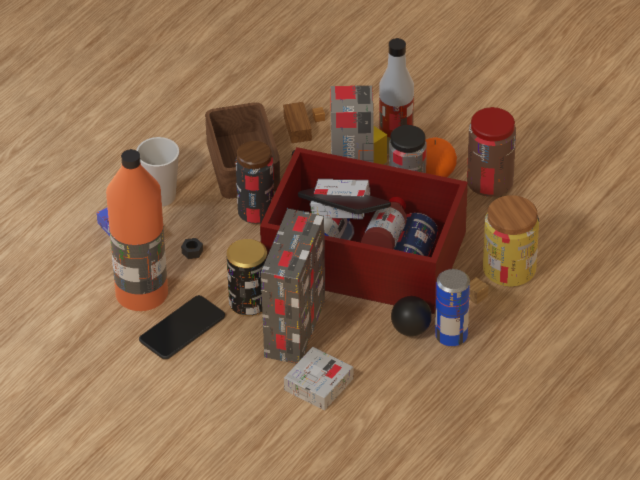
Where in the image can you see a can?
[245,276]

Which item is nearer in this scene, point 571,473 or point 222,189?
point 571,473

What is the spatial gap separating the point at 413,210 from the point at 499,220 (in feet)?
0.69

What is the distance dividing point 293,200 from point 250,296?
0.788 feet

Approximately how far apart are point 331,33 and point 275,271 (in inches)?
33.06

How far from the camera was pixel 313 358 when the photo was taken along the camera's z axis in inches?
170.97

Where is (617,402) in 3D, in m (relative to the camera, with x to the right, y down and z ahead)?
(0.476, 0.260, 4.309)

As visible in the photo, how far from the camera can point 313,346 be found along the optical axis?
14.447ft

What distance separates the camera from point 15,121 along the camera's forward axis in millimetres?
4801

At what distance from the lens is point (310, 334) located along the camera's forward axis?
4.41m

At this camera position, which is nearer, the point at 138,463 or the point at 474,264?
the point at 138,463

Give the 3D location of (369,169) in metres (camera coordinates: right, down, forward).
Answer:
(0.083, -0.119, 4.538)

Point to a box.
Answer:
(318, 378)

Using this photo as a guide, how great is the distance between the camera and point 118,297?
175.99 inches

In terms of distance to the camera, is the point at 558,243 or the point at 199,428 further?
the point at 558,243

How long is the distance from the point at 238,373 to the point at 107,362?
215 millimetres

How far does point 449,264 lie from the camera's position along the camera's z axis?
14.748 ft

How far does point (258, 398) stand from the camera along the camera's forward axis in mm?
4324

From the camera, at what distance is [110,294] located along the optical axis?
4493 millimetres
